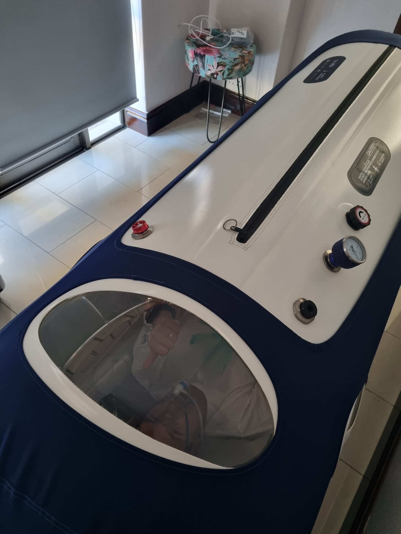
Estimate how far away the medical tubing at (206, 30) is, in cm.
223.5
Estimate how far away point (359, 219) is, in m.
0.963
